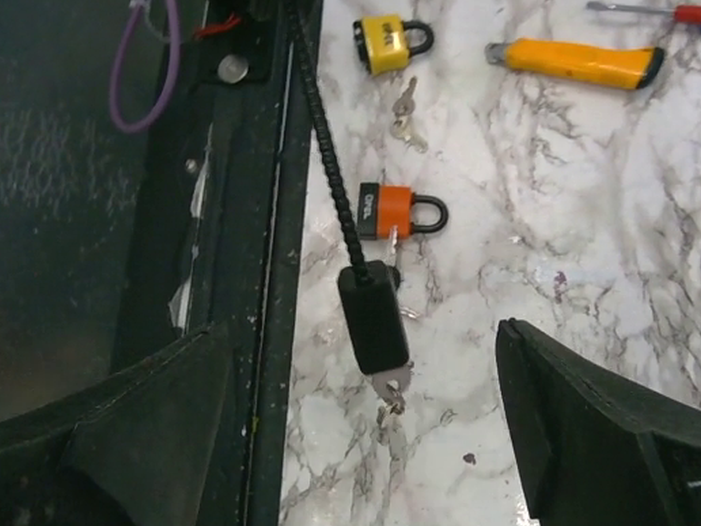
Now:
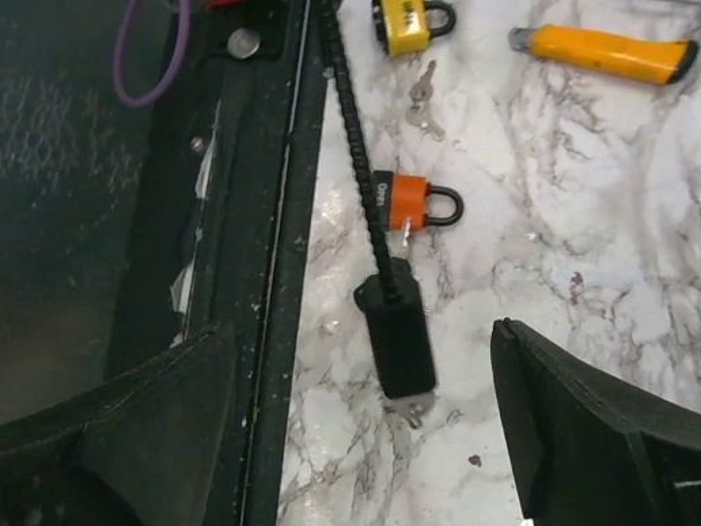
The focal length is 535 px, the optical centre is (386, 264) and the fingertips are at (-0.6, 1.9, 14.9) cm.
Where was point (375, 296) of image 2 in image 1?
[348, 281]
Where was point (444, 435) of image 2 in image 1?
[439, 435]
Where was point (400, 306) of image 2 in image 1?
[371, 288]
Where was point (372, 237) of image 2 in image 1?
[346, 237]
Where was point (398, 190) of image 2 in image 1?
[385, 201]
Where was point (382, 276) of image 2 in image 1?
[355, 266]
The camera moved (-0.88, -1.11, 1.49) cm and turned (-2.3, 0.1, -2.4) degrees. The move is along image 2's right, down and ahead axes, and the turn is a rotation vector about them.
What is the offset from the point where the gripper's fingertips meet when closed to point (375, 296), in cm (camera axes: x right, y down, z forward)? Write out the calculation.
Same point in image 1: (348, 281)
Lens distortion: small
Corrected for the turn = (348, 281) rotated by (2.3, -0.1, 2.4) degrees = (347, 258)
Parallax in y = 258 - 296 = -38 px
Pixels from centre = 258 - 264 = -6 px
Depth = (focal length * move down - pixels from centre * move ahead) / parallax = (535 * (-1.11) - (-6) * 1.49) / (-38) = (-593.85 - (-8.94)) / (-38) = -584.91 / (-38) = 15.4 cm
Right of the camera = (x - centre x) * depth / focal length = (375 - 386) * 15.4 / 535 = -0.3 cm
Down from the camera = (y - centre y) * depth / focal length = (296 - 264) * 15.4 / 535 = 0.9 cm
Offset = (right, down, depth) - fingertips = (-0.3, 0.9, 15.4) - (-0.6, 1.9, 14.9) = (0.3, -1.0, 0.5) cm
Between the fingers? maybe
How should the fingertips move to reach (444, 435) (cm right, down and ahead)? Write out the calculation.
Same point in image 1: (439, 435)
Lens distortion: small
Corrected for the turn = (439, 435) rotated by (2.3, -0.1, 2.4) degrees = (431, 414)
Parallax in y = 414 - 435 = -21 px
Pixels from centre = 414 - 264 = 150 px
Depth = (focal length * move down - pixels from centre * move ahead) / parallax = (535 * (-1.11) - 150 * 1.49) / (-21) = (-593.85 - 223.5) / (-21) = -817.35 / (-21) = 38.9 cm
Right of the camera = (x - centre x) * depth / focal length = (444 - 386) * 38.9 / 535 = 4.2 cm
Down from the camera = (y - centre y) * depth / focal length = (435 - 264) * 38.9 / 535 = 12.4 cm
Offset = (right, down, depth) - fingertips = (4.2, 12.4, 38.9) - (-0.6, 1.9, 14.9) = (4.8, 10.5, 24.0) cm
Between the fingers? no
